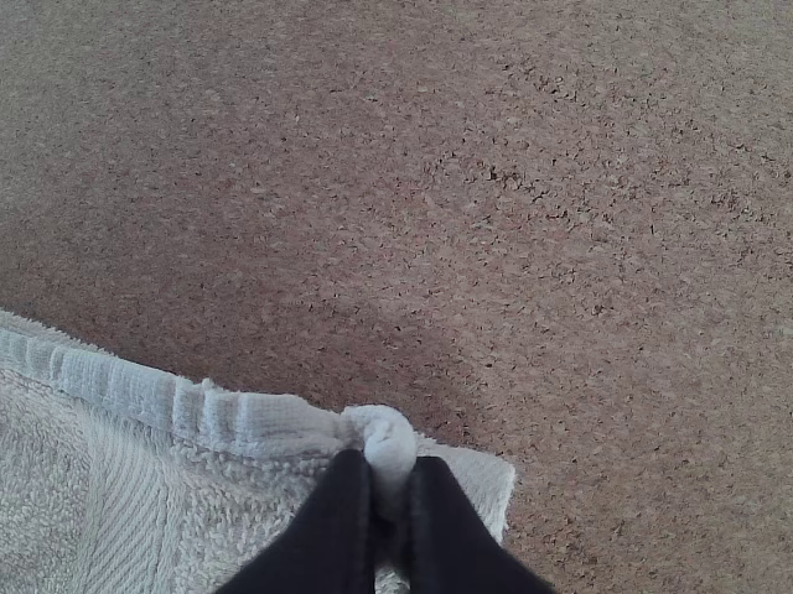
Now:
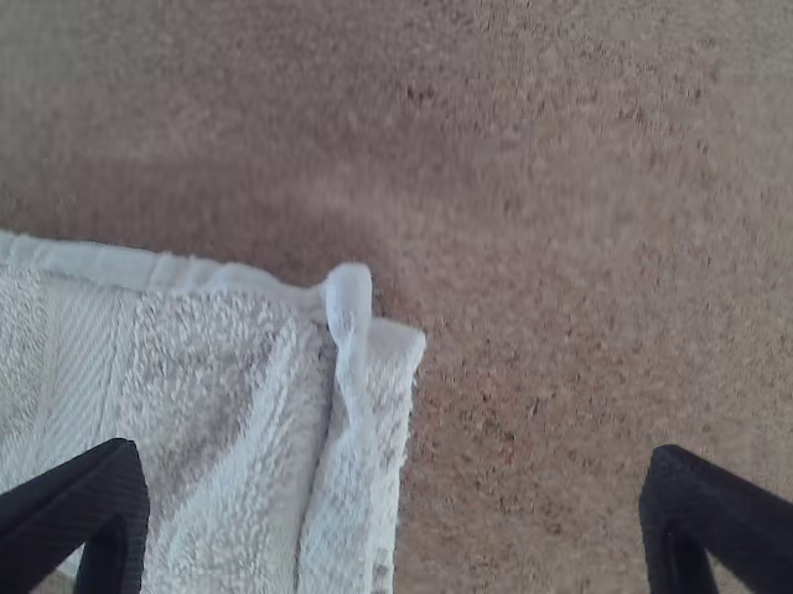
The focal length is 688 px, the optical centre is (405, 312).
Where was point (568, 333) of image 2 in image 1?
[656, 450]
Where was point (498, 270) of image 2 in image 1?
[587, 383]
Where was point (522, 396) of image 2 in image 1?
[607, 518]
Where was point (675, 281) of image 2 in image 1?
[763, 389]
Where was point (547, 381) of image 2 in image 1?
[633, 501]
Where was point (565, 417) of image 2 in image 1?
[649, 537]
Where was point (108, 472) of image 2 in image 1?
on the gripper
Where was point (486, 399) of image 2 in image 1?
[571, 521]
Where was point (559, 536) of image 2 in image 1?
out of view
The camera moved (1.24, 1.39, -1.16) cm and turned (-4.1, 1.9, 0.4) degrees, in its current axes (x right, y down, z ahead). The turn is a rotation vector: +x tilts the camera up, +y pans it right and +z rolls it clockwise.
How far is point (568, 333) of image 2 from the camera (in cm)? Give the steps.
Same point in image 1: (656, 450)
Lens distortion: too large to triangulate
Estimated depth ~ 14.6 cm
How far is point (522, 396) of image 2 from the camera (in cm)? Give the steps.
Same point in image 1: (607, 518)
Lens distortion: too large to triangulate
Estimated depth ~ 14.7 cm
